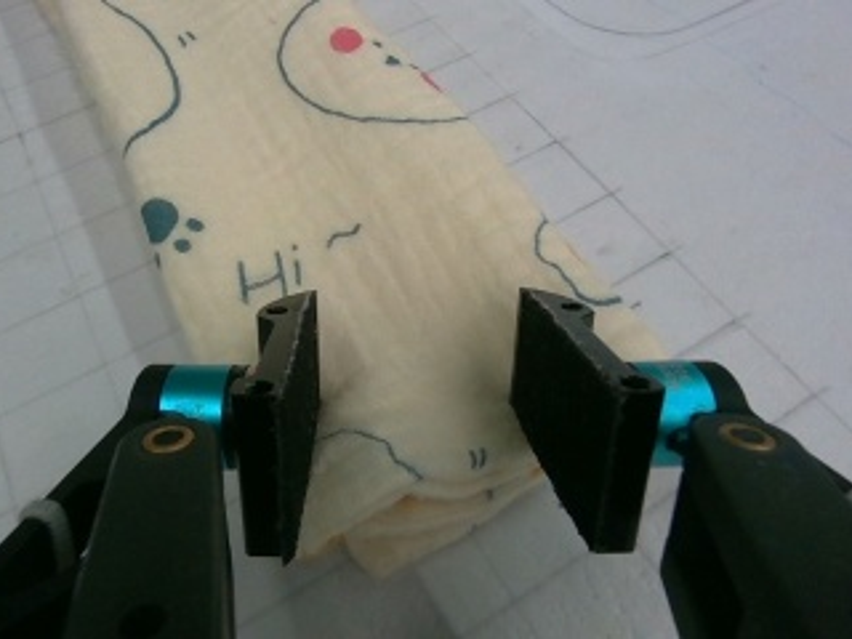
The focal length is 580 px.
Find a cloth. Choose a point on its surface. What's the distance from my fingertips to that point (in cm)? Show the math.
Where the fingertips would meet: pixel (404, 352), depth ~ 11.2 cm
Cloth: pixel (323, 182), depth ~ 12.4 cm
Forward = object depth - fingertip depth = 12.4 - 11.2 = 1.2 cm
Right of the fingertips ~ -1.6 cm
Down from the fingertips ~ -3.6 cm
Distance = sqrt(forward**2 + right**2 + down**2) = sqrt(1.2**2 + (-1.6)**2 + (-3.6)**2) = 4.1 cm
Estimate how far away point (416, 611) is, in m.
0.095
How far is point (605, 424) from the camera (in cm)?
6.6
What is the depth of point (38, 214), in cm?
14.0
